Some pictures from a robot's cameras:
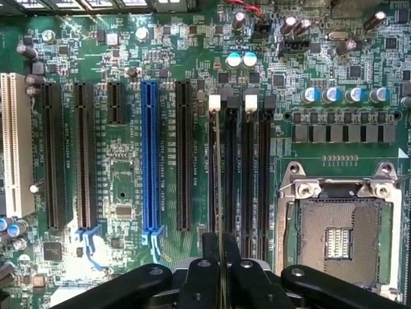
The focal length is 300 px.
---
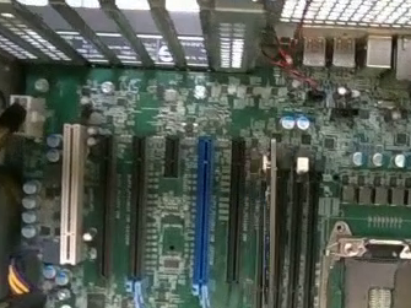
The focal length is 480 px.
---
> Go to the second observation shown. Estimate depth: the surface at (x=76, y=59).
About 30.2 cm
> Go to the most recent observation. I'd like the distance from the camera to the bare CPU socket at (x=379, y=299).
About 29.7 cm
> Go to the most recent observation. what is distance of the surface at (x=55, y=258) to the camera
About 30.1 cm
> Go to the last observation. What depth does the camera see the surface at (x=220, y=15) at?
About 20.8 cm
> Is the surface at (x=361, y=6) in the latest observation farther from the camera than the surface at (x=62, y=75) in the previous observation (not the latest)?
Yes
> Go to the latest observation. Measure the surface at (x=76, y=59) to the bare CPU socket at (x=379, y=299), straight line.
About 24.1 cm
